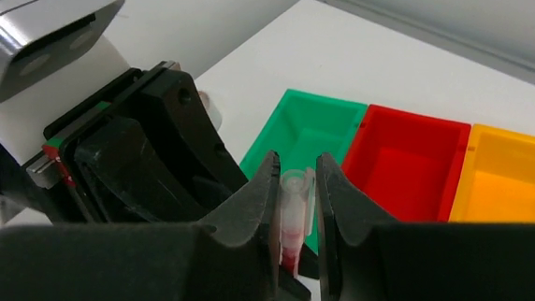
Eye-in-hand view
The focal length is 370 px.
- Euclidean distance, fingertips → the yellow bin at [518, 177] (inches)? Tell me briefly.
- Approximately 14.4 inches.
